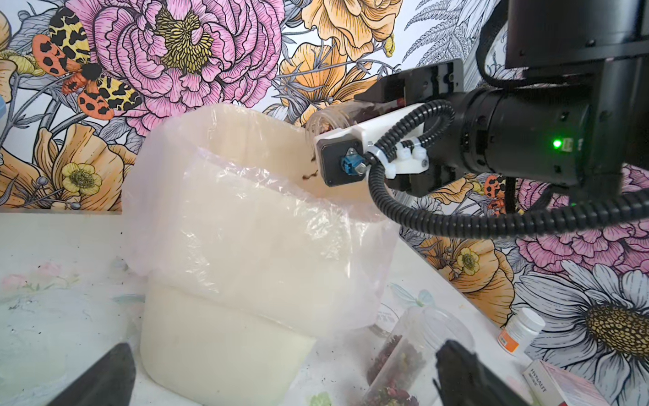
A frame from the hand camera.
> Which lies at the greater depth: pixel (253, 206) or pixel (230, 347)?
a. pixel (253, 206) b. pixel (230, 347)
b
> what is distance of pixel (62, 269) to the camera
a. 817 mm b. 386 mm
b
> Find which of pixel (131, 227) and pixel (207, 369) lies farther from the camera.
a. pixel (207, 369) b. pixel (131, 227)
a
> Kindly provide the distance between pixel (389, 141) and pixel (62, 269).
a. 232 mm b. 61 mm c. 118 mm d. 453 mm
d
> In this picture, how far from the camera is pixel (389, 141)?
a. 214 mm b. 113 mm
a
